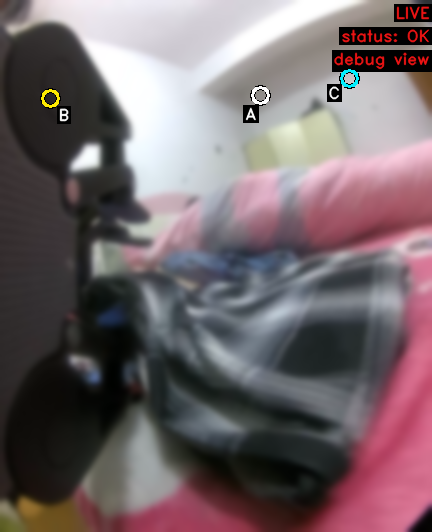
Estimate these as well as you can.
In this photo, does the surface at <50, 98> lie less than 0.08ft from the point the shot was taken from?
No.

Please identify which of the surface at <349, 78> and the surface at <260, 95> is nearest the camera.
The surface at <349, 78>.

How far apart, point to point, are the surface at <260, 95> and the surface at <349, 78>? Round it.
4ft.

